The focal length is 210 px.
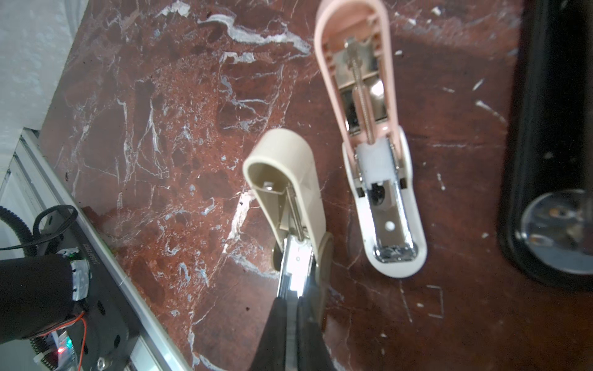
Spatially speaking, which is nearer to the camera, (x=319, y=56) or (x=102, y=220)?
(x=319, y=56)

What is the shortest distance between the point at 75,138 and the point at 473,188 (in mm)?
408

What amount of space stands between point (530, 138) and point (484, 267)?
0.054 m

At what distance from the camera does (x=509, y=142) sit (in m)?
0.093

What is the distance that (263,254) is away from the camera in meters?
0.139

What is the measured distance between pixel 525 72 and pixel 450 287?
0.095 metres

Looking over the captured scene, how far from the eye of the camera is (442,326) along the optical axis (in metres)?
0.097

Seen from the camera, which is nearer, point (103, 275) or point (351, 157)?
point (351, 157)

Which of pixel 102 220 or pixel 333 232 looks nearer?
pixel 333 232

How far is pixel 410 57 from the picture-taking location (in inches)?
4.57

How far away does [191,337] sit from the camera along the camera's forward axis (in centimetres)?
15.6

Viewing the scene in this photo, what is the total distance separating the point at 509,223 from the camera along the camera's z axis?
0.284 ft

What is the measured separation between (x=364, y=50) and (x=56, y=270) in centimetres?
28.3

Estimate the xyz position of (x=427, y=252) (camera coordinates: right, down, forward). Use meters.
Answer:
(0.068, 0.030, 0.102)

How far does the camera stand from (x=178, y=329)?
162 mm

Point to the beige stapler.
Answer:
(289, 179)

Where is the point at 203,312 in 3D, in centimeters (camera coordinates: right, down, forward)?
(-6.3, 8.7, 15.5)

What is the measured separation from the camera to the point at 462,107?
10.4cm
